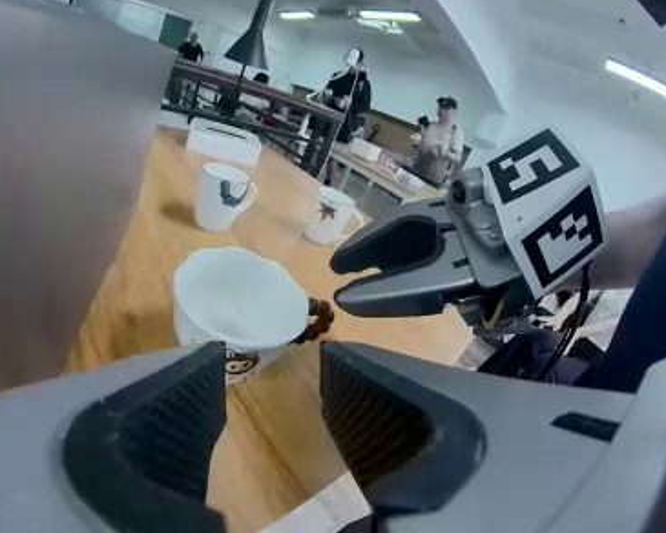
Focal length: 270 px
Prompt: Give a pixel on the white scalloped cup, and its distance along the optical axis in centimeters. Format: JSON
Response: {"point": [234, 300], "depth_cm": 24}

